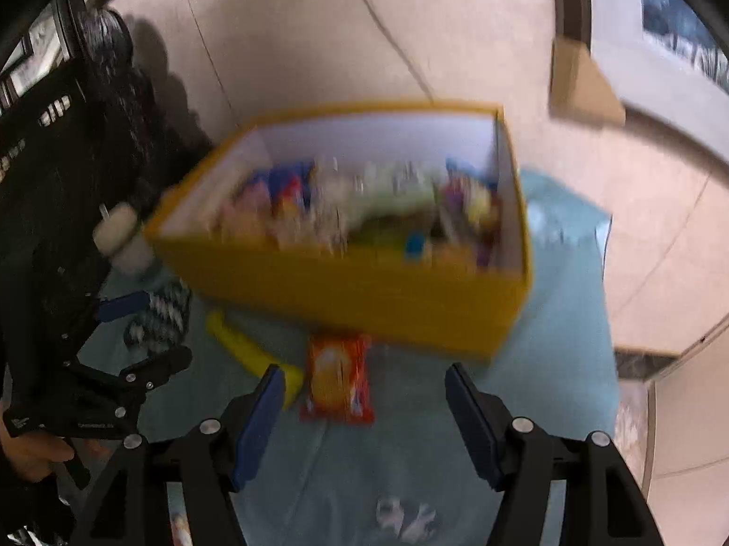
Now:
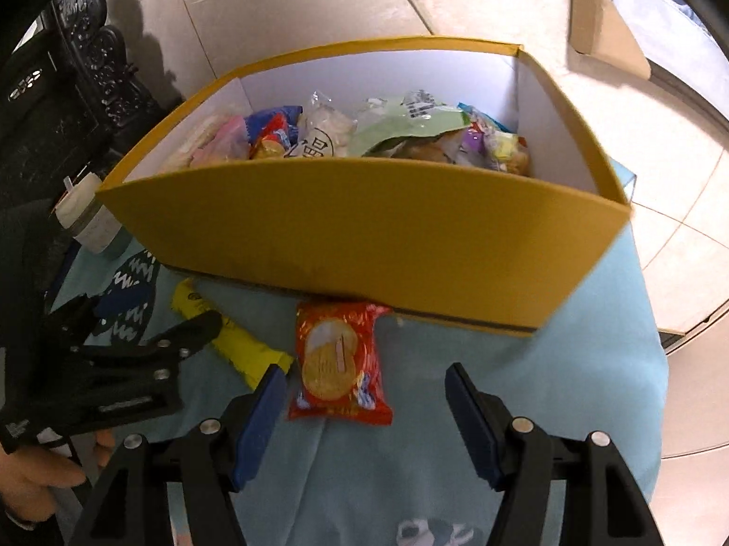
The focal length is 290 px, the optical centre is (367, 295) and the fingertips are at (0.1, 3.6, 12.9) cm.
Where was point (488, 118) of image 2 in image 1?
[472, 174]
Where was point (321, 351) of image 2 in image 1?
[325, 369]
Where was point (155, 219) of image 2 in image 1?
[194, 266]
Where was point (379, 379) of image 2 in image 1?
[366, 391]
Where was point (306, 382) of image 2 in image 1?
[314, 393]
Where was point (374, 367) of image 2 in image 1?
[363, 382]
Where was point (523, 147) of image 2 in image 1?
[494, 206]
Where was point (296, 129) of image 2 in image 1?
[309, 191]
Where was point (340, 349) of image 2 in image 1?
[339, 370]
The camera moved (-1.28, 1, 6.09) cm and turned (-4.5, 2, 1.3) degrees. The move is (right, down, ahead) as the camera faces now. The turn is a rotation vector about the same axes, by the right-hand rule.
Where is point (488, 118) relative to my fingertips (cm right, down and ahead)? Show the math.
Same point in image 1: (472, 174)
Lens distortion: too large to triangulate
Depth ≈ 22.7 cm
Right of the camera ≈ 11.9 cm
Down from the camera ≈ -17.4 cm
Offset = (right, down, depth) - fingertips = (11.9, -17.4, 22.7) - (0.1, 3.6, 12.9) = (11.8, -21.0, 9.8) cm
Would the fingertips close on that exact spot? no
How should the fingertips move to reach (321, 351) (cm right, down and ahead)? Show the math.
Same point in image 1: (325, 369)
Lens distortion: small
With the camera's turn undone = (325, 369) rotated by (4.5, -2, -1.3) degrees = (317, 347)
Disparity in x = 317 - 321 = -4 px, too small to triangulate
Depth ≈ 15.9 cm
Right of the camera = (x - centre x) * depth / focal length = (321 - 367) * 15.9 / 290 = -2.5 cm
Down from the camera = (y - centre y) * depth / focal length = (351 - 295) * 15.9 / 290 = 3.1 cm
Offset = (right, down, depth) - fingertips = (-2.5, 3.1, 15.9) - (0.1, 3.6, 12.9) = (-2.6, -0.5, 3.0) cm
Would the fingertips close on that exact spot? no
